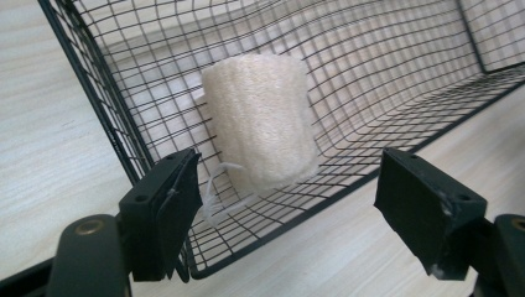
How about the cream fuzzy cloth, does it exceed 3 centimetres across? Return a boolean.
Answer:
true
